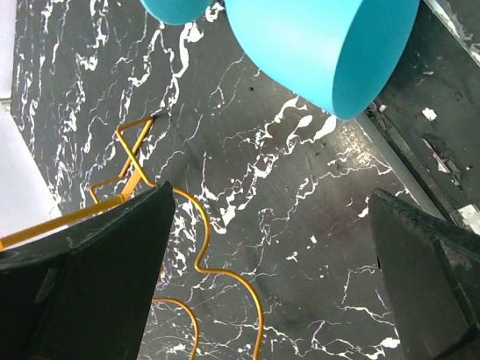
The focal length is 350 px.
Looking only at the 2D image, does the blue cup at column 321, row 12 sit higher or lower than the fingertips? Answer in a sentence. In the 2D image, the blue cup at column 321, row 12 appears higher than the fingertips.
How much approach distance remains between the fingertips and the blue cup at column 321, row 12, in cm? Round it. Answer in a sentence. In the gripper's forward direction, the gap from the tips to the blue cup at column 321, row 12 measures 6 cm.
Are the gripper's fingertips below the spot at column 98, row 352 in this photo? No.
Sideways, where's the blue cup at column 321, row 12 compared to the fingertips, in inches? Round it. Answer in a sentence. The side-to-side move that centers the gripper on the blue cup at column 321, row 12 is 1 in right.
